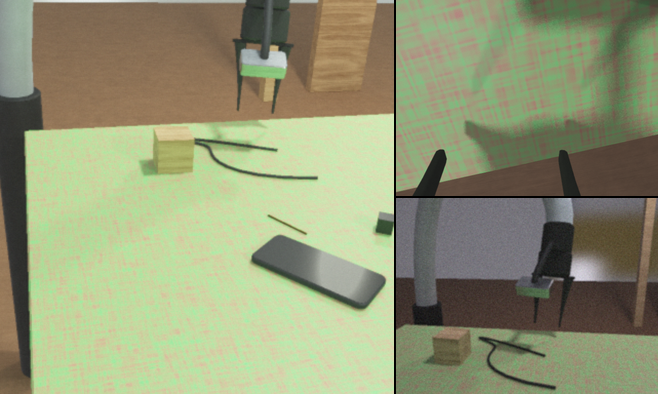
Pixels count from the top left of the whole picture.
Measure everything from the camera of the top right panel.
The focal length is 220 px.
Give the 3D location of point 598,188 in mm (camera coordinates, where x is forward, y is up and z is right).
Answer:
(999, -412, 324)

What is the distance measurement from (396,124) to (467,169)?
0.053m

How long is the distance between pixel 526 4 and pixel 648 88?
0.283ft

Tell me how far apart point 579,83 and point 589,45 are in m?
0.022

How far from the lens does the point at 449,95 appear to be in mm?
124

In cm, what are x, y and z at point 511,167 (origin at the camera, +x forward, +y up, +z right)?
(92.7, -29.8, -7.0)

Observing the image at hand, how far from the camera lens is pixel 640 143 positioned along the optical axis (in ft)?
3.032

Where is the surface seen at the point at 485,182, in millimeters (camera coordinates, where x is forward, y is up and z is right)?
(947, -369, -182)

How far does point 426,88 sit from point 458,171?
6.0 cm

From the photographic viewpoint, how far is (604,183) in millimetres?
990

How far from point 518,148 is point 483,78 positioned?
0.167 ft

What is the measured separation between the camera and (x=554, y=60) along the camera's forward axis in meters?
0.120

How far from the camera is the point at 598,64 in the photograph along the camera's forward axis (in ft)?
0.404

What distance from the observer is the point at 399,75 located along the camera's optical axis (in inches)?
4.64

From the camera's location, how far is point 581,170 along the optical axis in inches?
37.66

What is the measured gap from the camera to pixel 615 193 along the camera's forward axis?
39.98 inches

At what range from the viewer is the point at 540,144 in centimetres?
14.0
